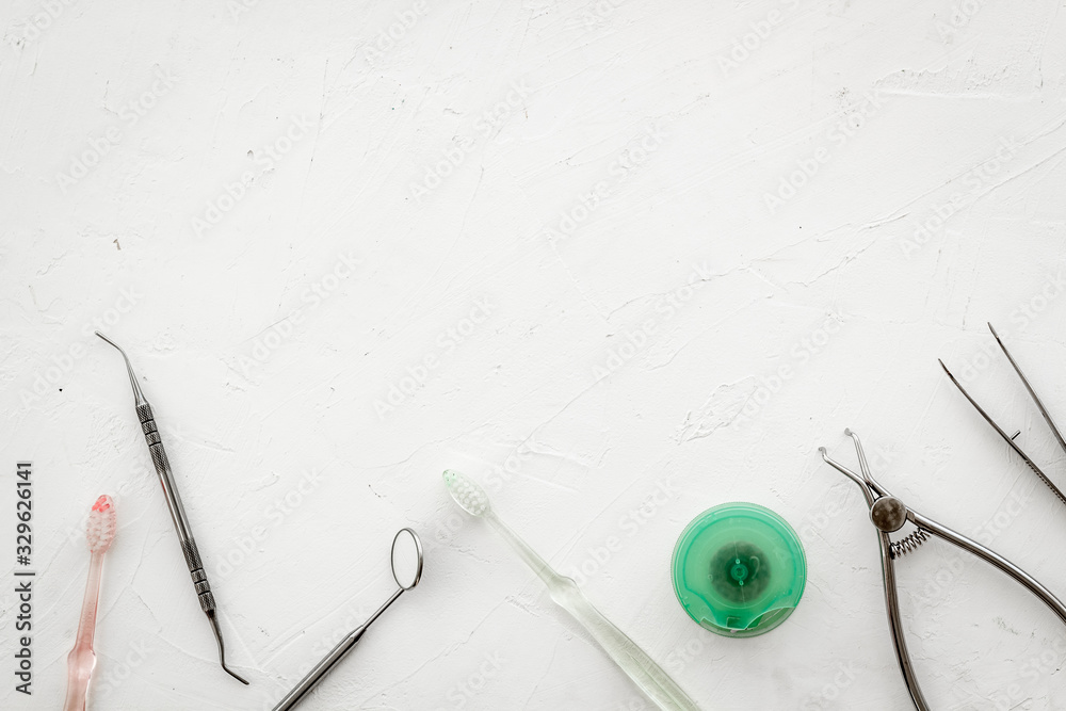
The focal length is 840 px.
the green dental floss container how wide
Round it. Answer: 2 inches
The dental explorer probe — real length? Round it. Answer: 6 inches
